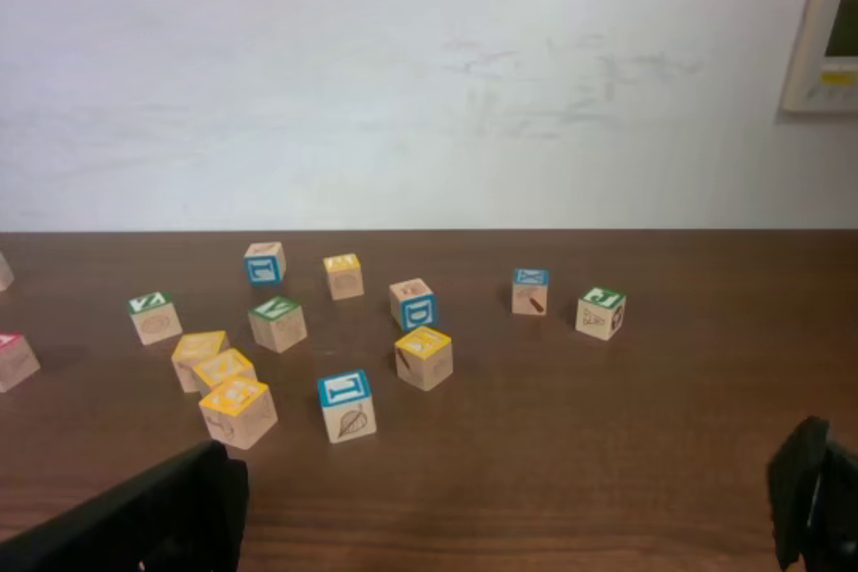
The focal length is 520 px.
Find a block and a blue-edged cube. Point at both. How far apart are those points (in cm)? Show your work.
Block: pixel (347, 398), depth ≈ 32.2 cm
Blue-edged cube: pixel (264, 255), depth ≈ 49.5 cm
Difference in the image plane ≈ 16.0 cm
Depth difference = 49.5 - 32.2 = 17.3 cm
Straight-line distance = sqrt(difference in the image plane^2 + depth difference^2) = sqrt(16.0^2 + 17.3^2) = 23.6 cm
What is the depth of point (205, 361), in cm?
35.0
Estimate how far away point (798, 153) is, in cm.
58.6
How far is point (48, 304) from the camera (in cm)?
47.8
